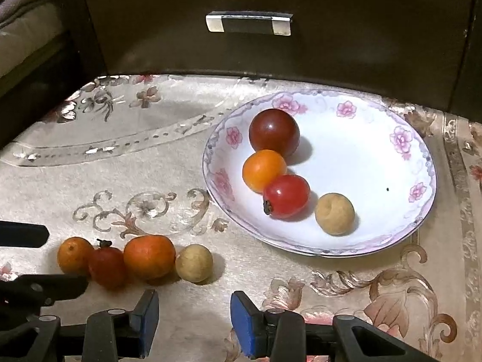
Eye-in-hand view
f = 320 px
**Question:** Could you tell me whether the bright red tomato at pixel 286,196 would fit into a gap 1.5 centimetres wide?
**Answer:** No.

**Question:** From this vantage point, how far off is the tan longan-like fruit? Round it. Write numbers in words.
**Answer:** Nineteen centimetres.

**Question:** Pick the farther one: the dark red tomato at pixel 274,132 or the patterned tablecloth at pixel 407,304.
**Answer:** The dark red tomato.

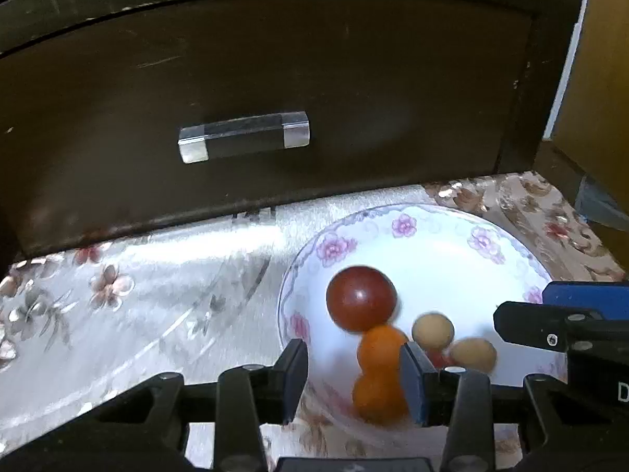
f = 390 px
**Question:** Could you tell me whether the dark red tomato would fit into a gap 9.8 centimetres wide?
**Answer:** Yes.

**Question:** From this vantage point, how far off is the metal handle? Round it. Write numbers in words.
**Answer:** Twenty-four centimetres.

